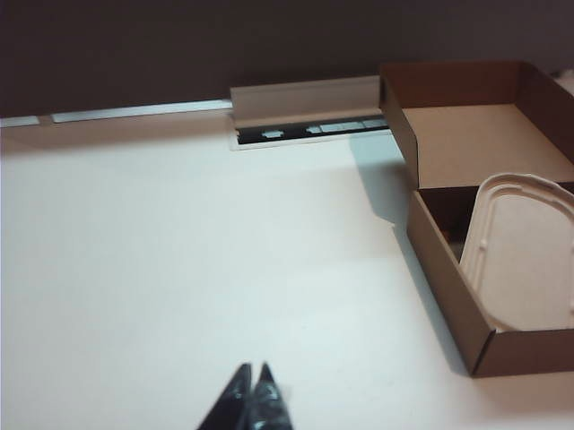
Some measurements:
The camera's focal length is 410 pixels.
<question>If you measured straight from the surface at (355,81) to the surface at (300,228) with a ruler, what would you get in m?</question>
<answer>Roughly 0.355 m.</answer>
<question>Which is at less depth: the surface at (300,228) or the surface at (414,95)?</question>
<answer>That's the surface at (300,228).</answer>
<question>In this picture, how far from the camera is the surface at (464,231) in m?</question>
<answer>The surface at (464,231) sits about 0.476 m away.</answer>
